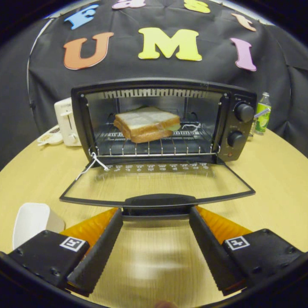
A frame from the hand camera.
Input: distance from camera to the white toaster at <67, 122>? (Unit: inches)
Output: approx. 12.2 in
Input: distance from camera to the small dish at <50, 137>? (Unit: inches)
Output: approx. 16.2 in
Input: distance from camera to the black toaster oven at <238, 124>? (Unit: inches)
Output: approx. 8.8 in
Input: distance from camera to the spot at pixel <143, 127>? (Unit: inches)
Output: approx. 9.2 in
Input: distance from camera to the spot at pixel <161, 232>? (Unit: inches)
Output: approx. 6.0 in
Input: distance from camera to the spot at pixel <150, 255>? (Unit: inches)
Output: approx. 4.7 in
